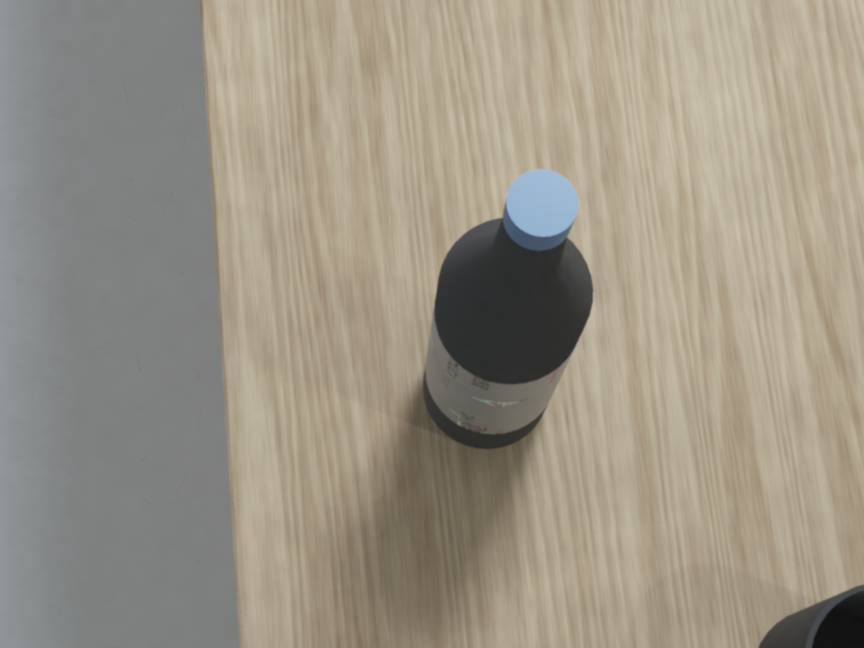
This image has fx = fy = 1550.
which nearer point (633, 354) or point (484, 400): point (484, 400)
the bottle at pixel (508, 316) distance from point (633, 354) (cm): 24.2
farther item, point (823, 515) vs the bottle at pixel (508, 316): point (823, 515)
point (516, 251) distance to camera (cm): 66.4
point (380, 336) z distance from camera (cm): 93.5
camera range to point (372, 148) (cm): 97.1
